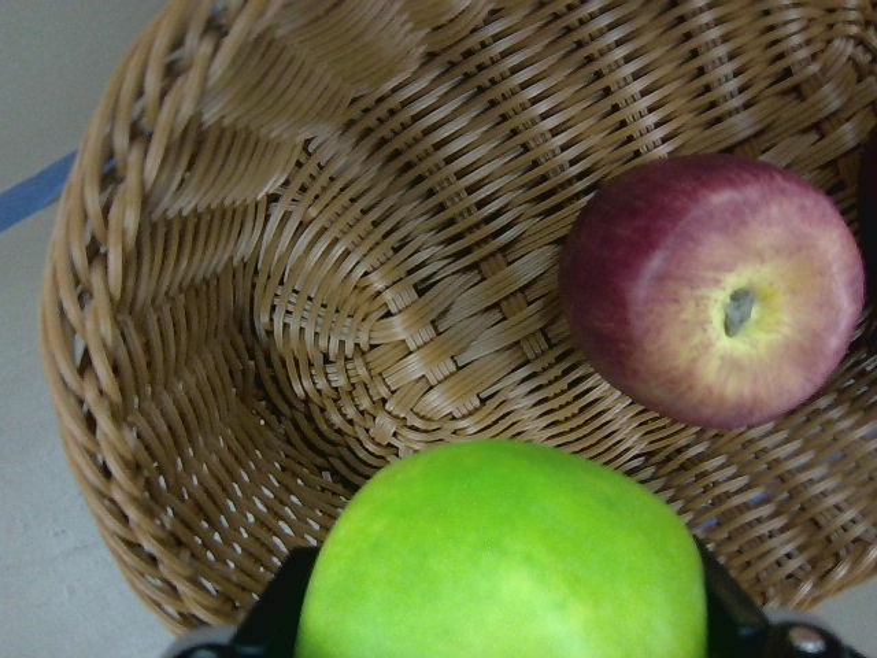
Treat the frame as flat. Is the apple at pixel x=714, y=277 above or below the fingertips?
above
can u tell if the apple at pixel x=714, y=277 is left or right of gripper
right
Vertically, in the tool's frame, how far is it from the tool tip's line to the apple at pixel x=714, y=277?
up 2.8 inches
